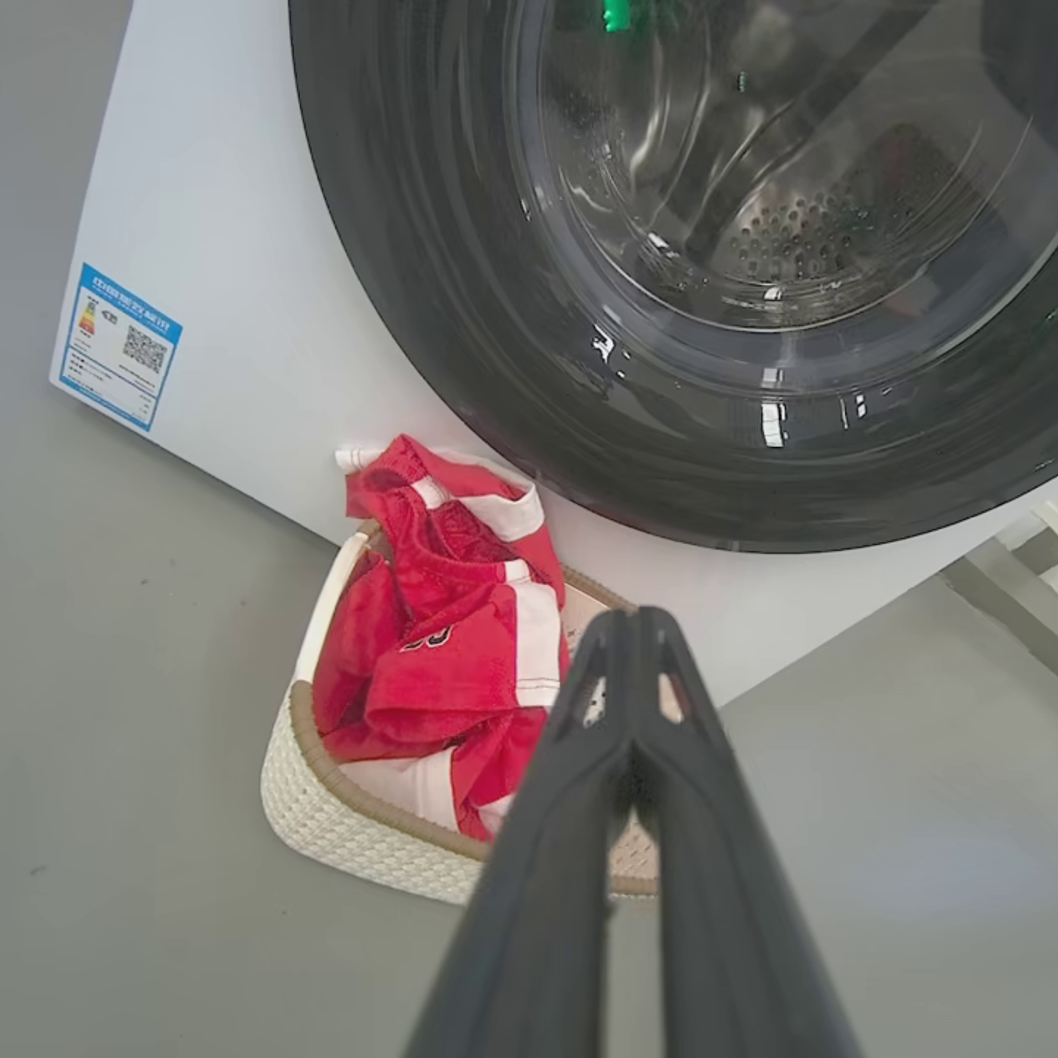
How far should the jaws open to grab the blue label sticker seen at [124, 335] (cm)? 7.6cm
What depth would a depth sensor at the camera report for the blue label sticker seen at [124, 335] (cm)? 47.2cm
